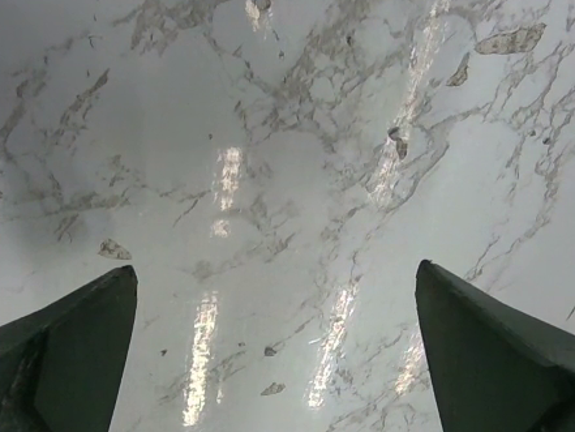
- dist the surface at (211, 48) to the surface at (496, 285): 0.18 m
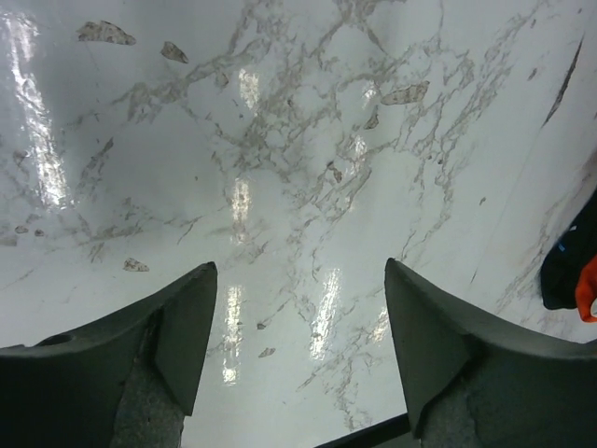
- dist the surface at (436, 264) to the surface at (375, 305): 0.05 m
